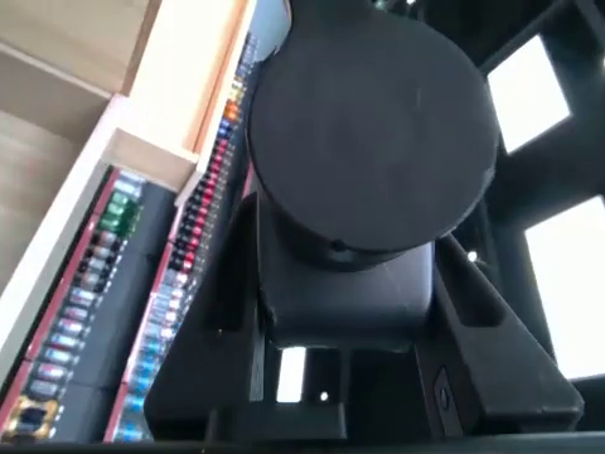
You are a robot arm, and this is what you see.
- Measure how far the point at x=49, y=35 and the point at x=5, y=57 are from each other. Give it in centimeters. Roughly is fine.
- 9 centimeters
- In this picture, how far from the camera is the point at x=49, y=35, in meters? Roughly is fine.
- 0.62 meters
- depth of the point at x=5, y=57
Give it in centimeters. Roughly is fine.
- 64 centimeters
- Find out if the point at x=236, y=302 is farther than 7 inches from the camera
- No
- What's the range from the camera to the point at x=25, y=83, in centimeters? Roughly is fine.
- 67 centimeters
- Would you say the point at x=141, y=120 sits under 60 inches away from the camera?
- Yes
